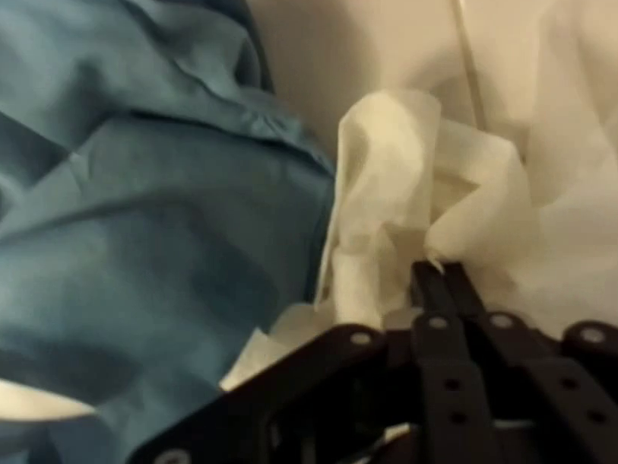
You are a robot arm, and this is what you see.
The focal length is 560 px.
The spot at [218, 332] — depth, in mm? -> 144
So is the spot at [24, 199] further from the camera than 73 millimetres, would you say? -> yes
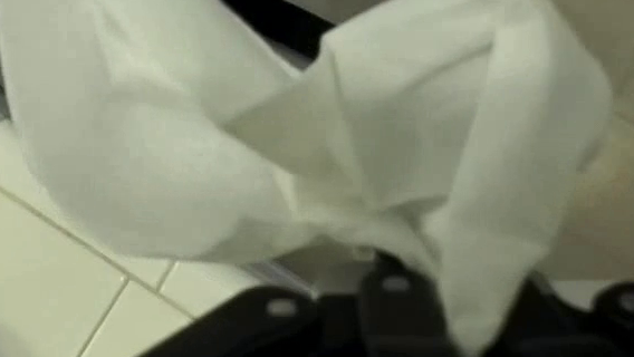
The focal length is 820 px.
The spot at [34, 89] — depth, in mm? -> 158
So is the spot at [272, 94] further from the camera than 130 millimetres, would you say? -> yes
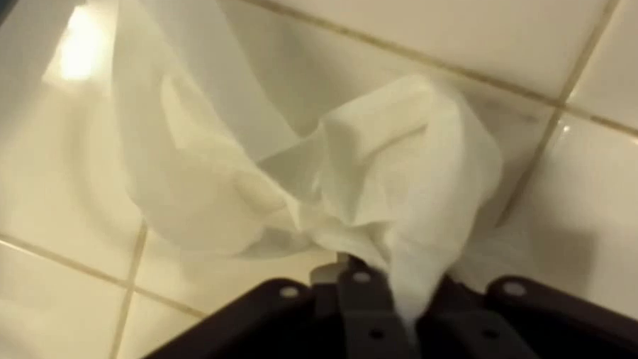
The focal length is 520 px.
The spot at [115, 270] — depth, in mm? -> 189
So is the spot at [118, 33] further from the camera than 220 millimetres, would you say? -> no
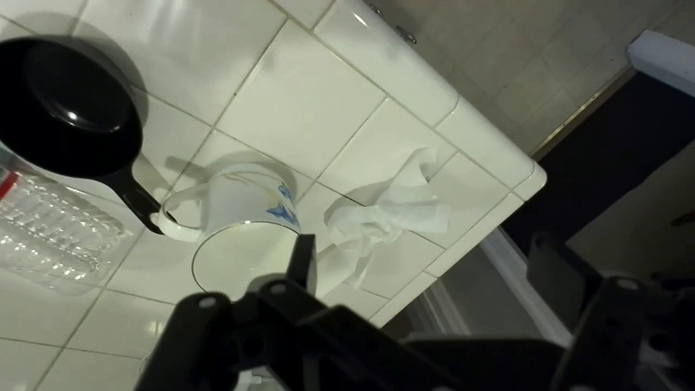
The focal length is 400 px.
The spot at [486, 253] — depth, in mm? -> 1665
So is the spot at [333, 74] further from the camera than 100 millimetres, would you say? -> yes
